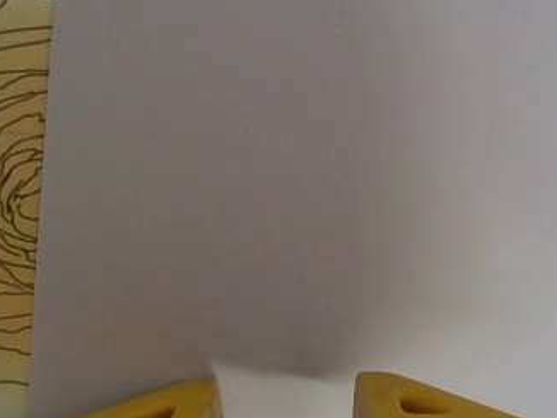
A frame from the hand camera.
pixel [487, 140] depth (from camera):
3.8 inches.
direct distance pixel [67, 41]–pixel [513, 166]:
2.6 inches.
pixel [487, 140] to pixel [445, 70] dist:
0.6 inches.
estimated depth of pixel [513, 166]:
3.9 inches.
